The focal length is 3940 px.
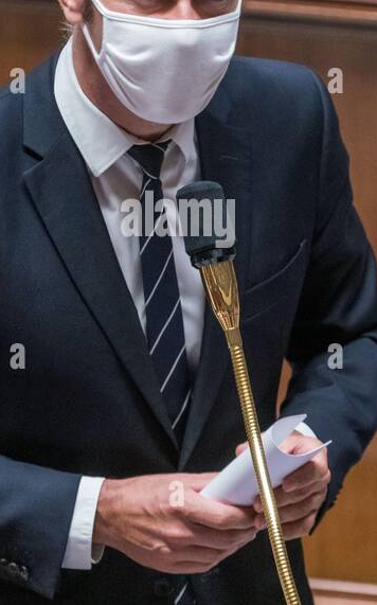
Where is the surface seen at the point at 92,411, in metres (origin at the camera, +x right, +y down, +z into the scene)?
(-0.11, 0.12, 4.42)

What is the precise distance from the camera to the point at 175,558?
4.19 meters

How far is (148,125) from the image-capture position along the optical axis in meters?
4.43

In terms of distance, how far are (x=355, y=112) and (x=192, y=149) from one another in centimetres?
288

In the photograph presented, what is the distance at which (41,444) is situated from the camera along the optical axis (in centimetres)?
447

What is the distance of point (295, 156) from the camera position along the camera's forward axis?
4671 millimetres

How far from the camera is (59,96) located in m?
4.45

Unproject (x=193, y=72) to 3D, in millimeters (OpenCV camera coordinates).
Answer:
(5, -249, 4279)

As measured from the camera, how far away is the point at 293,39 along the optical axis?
7340 millimetres

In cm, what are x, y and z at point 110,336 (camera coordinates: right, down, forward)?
(-9, 4, 436)

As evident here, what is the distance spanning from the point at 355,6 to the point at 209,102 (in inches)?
109

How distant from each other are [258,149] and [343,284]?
11.7 inches

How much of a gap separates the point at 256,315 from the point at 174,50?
0.45 m

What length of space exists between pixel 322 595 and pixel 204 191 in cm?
401

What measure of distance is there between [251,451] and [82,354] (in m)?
0.64

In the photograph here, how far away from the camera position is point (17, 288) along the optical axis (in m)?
4.34

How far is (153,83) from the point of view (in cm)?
422

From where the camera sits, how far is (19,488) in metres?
4.27
